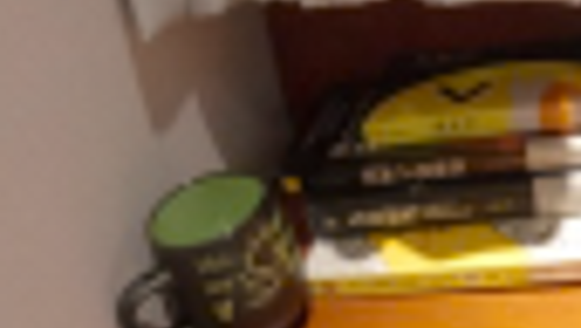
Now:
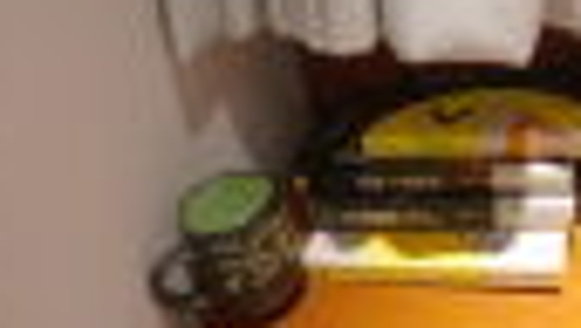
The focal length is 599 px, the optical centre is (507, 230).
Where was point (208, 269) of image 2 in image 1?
[191, 295]
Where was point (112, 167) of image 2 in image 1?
[64, 170]
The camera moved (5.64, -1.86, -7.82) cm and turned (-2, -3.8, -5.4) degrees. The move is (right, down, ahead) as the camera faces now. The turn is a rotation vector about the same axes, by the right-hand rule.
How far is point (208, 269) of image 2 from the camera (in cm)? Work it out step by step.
Match in image 1: (191, 295)
Lens distortion: too large to triangulate
Depth ~ 40.1 cm
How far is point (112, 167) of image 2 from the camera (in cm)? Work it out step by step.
Match in image 1: (64, 170)
Lens distortion: too large to triangulate
Depth ~ 34.0 cm
